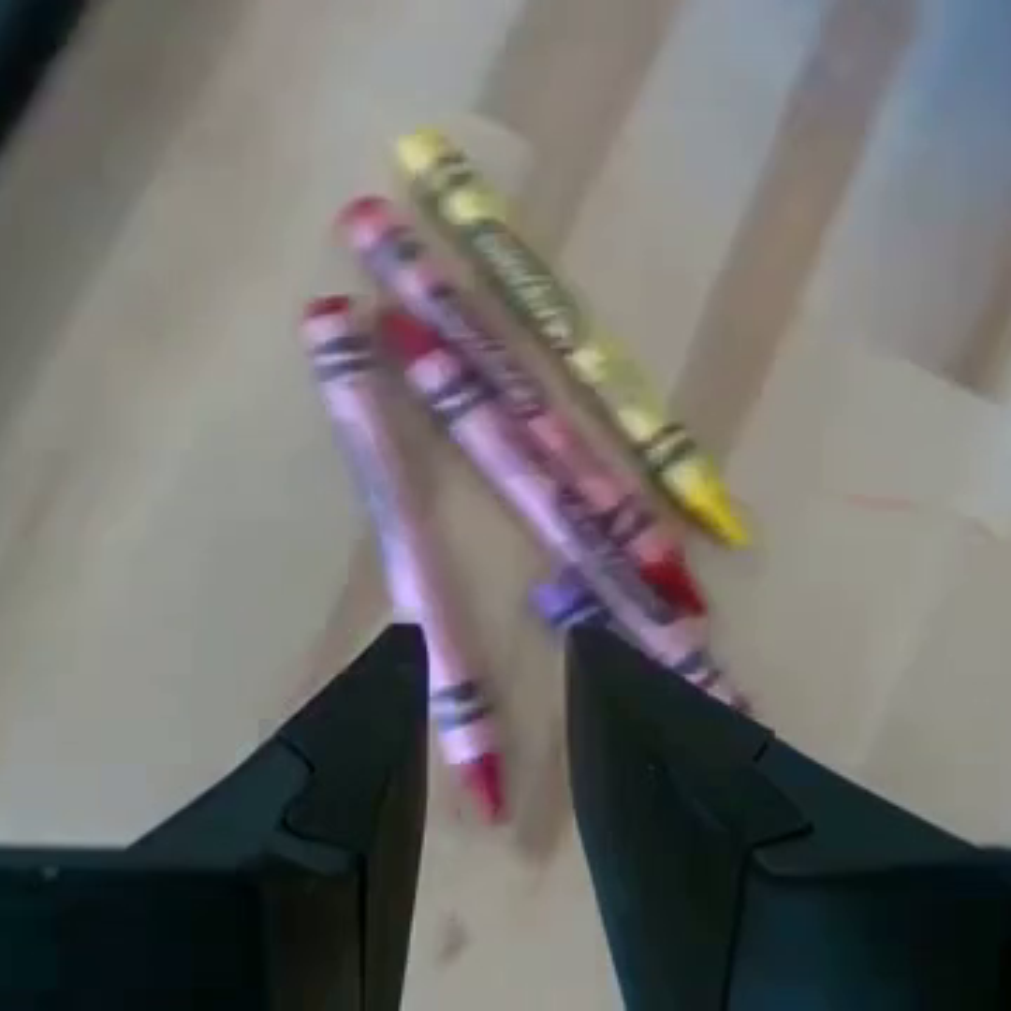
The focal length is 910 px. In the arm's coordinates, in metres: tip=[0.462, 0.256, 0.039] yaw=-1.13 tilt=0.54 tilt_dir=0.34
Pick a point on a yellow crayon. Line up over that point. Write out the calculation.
Yellow crayon: at (456, 197)
Where the gripper would land: (469, 675)
Error right in the image ≈ -0.002 m
Error up in the image ≈ 0.083 m
Image right, in the arm's axes = (cos(yaw), sin(yaw)) = (cos(-1.13), sin(-1.13)) = (0.427, -0.904)
Image up, in the arm's axes = (-sin(yaw), cos(yaw)) = (0.904, 0.427)
Move = error right * image right + error up * image up = -0.002 * (0.427, -0.904) + 0.083 * (0.904, 0.427) = (0.074, 0.037) m
New position = tip + move = (0.462, 0.256) + (0.074, 0.037) = (0.536, 0.293) m
Length of the move = sqrt(0.074^2 + 0.037^2) = 0.083 m
Already lined up (within 0.02 m)? 0.083 >= 0.02, so no
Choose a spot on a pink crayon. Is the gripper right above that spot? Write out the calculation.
Pink crayon: at (388, 248)
Where the gripper would land: (469, 675)
Error right in the image ≈ -0.013 m
Error up in the image ≈ 0.073 m
Image right, in the arm's axes = (cos(yaw), sin(yaw)) = (cos(-1.13), sin(-1.13)) = (0.427, -0.904)
Image up, in the arm's axes = (-sin(yaw), cos(yaw)) = (0.904, 0.427)
Move = error right * image right + error up * image up = -0.013 * (0.427, -0.904) + 0.073 * (0.904, 0.427) = (0.060, 0.043) m
New position = tip + move = (0.462, 0.256) + (0.060, 0.043) = (0.522, 0.299) m
Length of the move = sqrt(0.060^2 + 0.043^2) = 0.074 m
Lined up (within 0.02 m)? 0.074 >= 0.02, so no
